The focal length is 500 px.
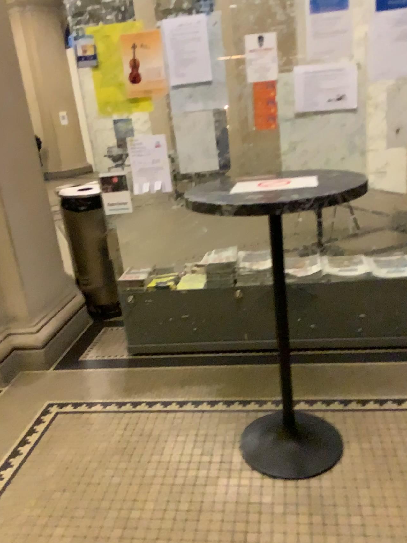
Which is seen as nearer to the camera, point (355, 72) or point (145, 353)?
point (355, 72)

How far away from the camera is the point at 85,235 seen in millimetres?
3561

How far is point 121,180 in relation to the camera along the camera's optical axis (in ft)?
9.05

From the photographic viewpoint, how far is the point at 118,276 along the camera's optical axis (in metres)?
2.97

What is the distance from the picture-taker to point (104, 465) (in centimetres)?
215

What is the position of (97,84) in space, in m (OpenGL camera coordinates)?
(-0.56, 0.97, -2.65)

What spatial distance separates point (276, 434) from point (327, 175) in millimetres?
1129

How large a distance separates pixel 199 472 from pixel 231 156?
156 centimetres

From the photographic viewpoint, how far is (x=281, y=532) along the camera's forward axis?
1.72 meters

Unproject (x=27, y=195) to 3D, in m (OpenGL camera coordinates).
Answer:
(-1.09, 0.47, -3.14)

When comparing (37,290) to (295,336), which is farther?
(37,290)

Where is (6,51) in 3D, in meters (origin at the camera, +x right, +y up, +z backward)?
(-1.14, 1.28, -2.95)

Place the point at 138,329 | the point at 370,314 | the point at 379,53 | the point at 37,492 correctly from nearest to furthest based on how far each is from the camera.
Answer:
1. the point at 37,492
2. the point at 379,53
3. the point at 370,314
4. the point at 138,329

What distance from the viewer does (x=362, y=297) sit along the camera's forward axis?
110 inches

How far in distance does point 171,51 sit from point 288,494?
2062 mm

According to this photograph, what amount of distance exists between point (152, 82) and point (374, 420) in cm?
195

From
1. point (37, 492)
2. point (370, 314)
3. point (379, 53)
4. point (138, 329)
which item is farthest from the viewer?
point (138, 329)

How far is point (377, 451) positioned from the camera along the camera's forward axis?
2.04 meters

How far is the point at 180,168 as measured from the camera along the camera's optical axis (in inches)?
107

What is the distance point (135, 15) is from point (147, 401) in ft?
6.30

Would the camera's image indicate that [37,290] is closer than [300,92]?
No

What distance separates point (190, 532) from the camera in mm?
1757

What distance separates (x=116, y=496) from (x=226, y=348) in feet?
3.98
